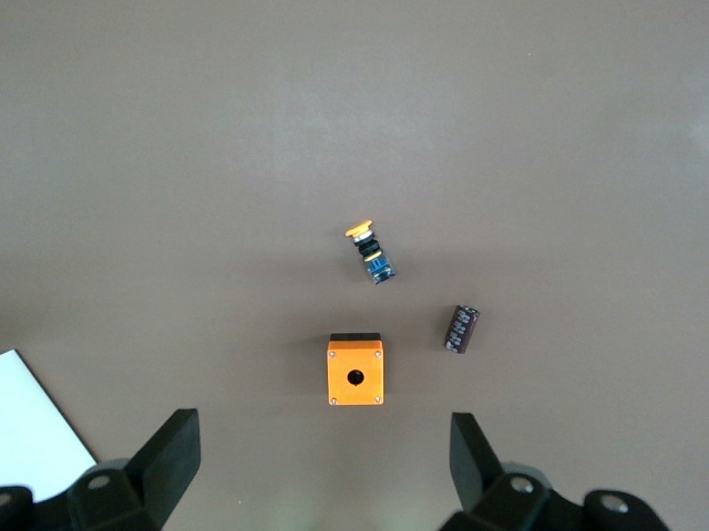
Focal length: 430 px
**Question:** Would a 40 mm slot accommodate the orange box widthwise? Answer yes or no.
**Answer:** No

